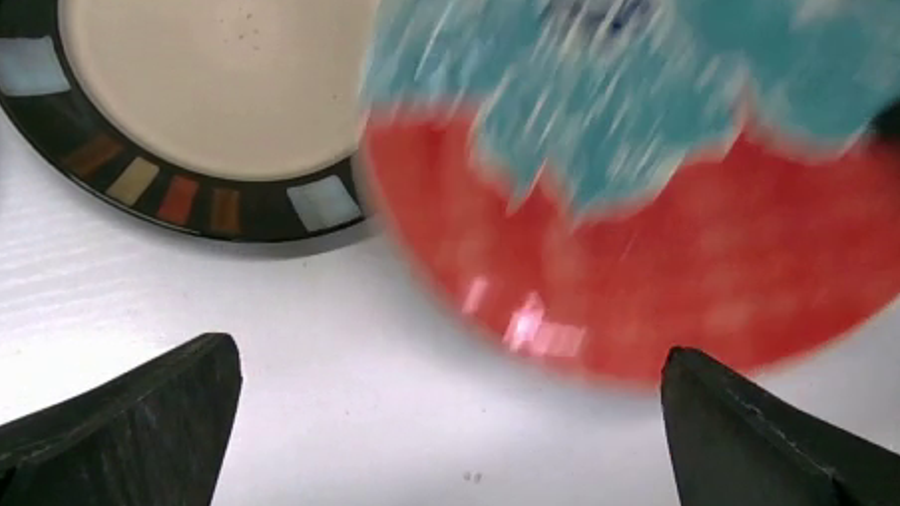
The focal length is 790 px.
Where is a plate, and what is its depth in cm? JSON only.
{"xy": [644, 40], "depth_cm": 26.1}
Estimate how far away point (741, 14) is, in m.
0.25
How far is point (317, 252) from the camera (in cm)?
36.6
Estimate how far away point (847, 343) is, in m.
0.48
